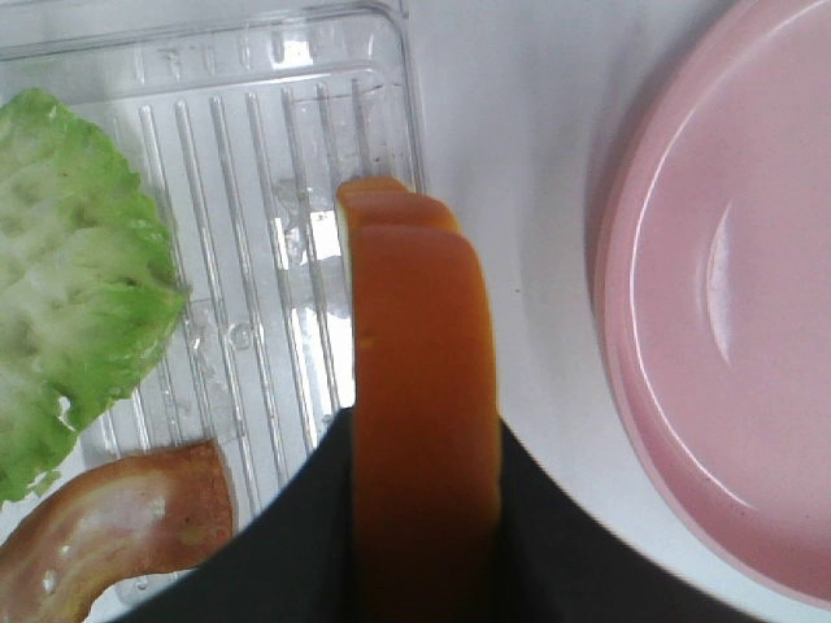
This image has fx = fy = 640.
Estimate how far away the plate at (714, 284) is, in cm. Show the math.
Real size ≈ 15.3 cm
Edge pixels: (712, 30), (712, 547)
Apparent size = 547 − 30 = 517 px
Distance = focal length × real size / apparent size = 640 × 15.3 / 517 = 18.9 cm
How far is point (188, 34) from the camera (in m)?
0.198
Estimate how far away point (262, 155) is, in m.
0.204
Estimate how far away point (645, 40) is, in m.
0.201
